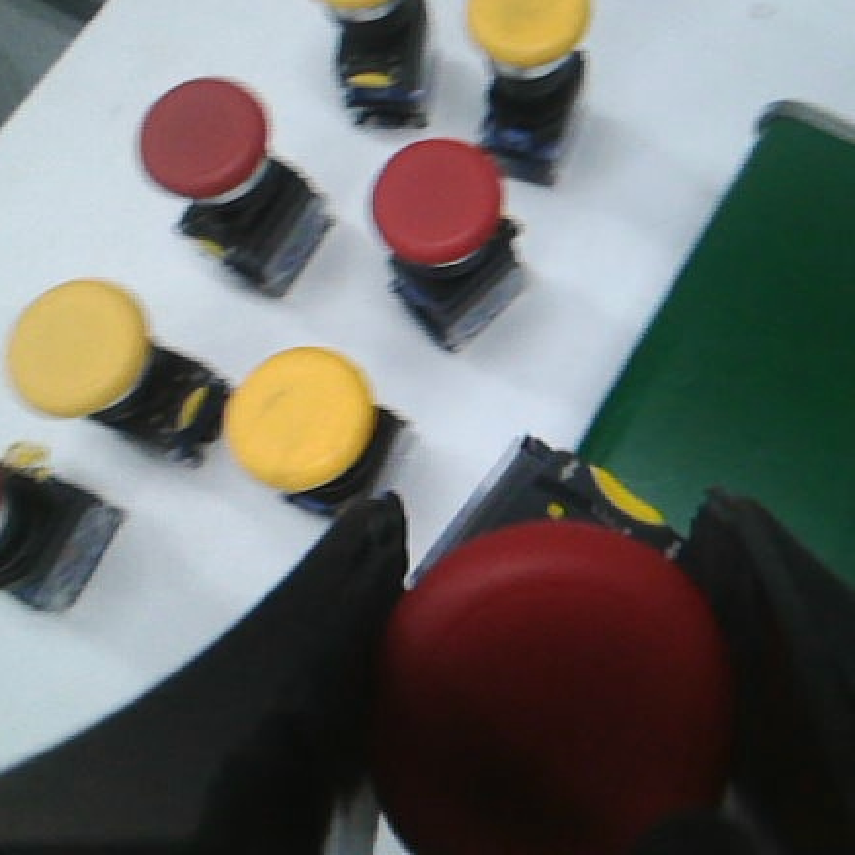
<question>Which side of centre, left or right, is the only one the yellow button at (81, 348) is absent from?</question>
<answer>Right.</answer>
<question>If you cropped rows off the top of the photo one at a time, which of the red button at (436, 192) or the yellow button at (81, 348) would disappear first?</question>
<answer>The red button.</answer>
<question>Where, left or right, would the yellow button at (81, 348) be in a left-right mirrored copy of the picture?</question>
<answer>Right.</answer>
